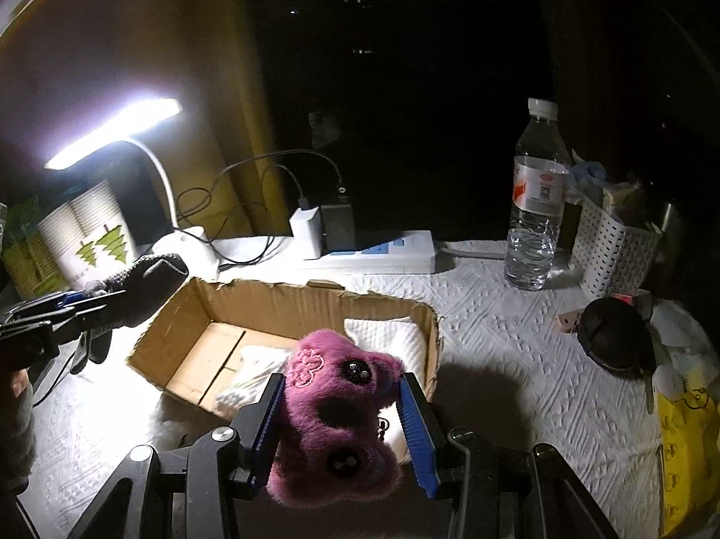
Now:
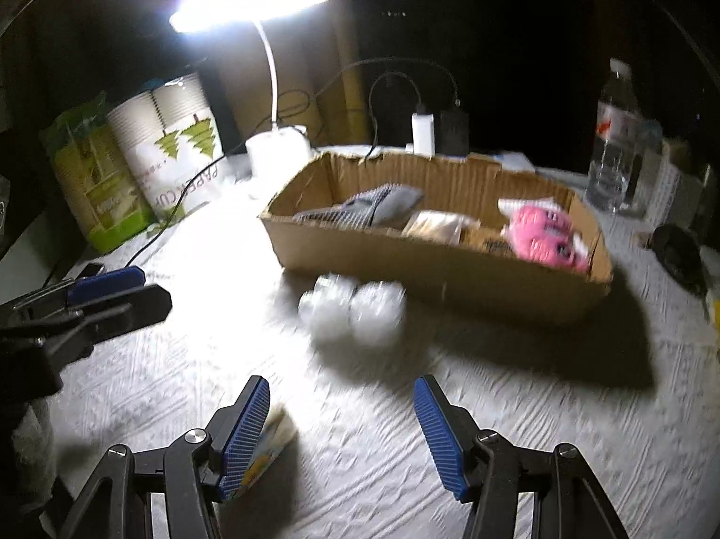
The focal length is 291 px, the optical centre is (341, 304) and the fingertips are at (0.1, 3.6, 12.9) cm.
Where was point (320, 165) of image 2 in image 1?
[188, 290]
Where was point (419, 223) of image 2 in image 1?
[248, 367]
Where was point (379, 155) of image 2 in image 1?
[232, 282]
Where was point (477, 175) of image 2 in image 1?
[320, 299]
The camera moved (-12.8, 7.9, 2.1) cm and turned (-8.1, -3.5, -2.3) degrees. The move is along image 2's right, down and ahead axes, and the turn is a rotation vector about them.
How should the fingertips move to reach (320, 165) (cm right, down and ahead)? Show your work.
Match in image 1: (188, 290)
Lens distortion: too large to triangulate
Estimated depth ≈ 27.4 cm
Right of the camera ≈ -2.2 cm
Down from the camera ≈ -14.4 cm
From the fingertips = (right, down, depth) - fingertips = (-2.2, -14.4, 27.4) - (0.1, 3.6, 12.9) = (-2.3, -18.0, 14.5) cm
Would closing now pinch that exact spot? no
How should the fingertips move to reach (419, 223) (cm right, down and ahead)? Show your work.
Match in image 1: (248, 367)
Lens distortion: small
Without the rotation = (248, 367) rotated by (8.1, 3.5, 2.3) degrees = (267, 321)
Disparity in x = 267 - 419 = -152 px
Pixels from centre = 267 - 341 = -74 px
Depth = (focal length × move right - pixels from centre × move ahead) / disparity = (291 × (-12.8) - (-74) × 2.1) / (-152) = (-3724.8 - (-155.4)) / (-152) = -3569.4 / (-152) = 23.5 cm
Right of the camera ≈ 6.6 cm
Down from the camera ≈ -6.9 cm
From the fingertips = (right, down, depth) - fingertips = (6.6, -6.9, 23.5) - (0.1, 3.6, 12.9) = (6.5, -10.5, 10.6) cm
Would closing now pinch that exact spot? no
